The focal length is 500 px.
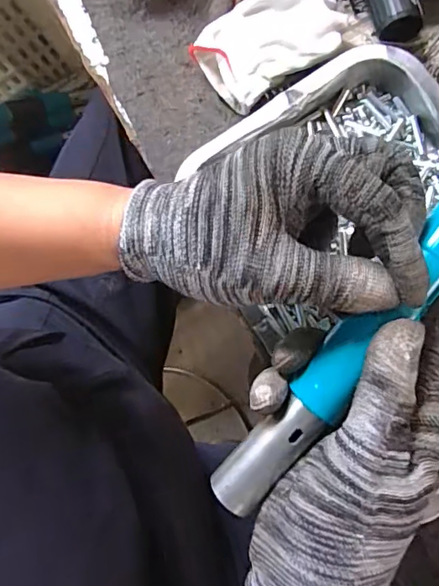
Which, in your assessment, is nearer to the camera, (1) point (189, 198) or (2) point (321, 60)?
(1) point (189, 198)

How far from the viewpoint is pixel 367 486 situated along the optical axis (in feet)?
0.62

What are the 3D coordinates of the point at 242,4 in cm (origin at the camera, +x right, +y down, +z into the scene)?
(1.8, -21.1, 34.8)

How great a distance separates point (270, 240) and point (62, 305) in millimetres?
352

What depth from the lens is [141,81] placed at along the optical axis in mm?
377

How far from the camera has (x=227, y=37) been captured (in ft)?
1.13

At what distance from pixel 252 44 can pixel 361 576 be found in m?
0.32

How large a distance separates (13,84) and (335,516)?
105.5cm

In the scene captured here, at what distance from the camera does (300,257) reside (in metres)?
0.20

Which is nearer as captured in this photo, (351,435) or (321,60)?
(351,435)

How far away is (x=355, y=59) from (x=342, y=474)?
0.26m

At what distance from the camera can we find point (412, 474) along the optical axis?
0.20 m

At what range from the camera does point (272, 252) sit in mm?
200

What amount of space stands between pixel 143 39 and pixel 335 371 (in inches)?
11.96

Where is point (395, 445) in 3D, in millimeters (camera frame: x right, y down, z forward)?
(69, 58, 194)

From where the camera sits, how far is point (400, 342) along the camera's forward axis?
0.20m

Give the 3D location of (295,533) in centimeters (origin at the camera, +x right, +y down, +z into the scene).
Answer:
(3.1, 9.1, 20.1)

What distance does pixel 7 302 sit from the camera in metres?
0.52

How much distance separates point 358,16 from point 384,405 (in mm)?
312

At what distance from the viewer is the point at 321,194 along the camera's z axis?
0.20m
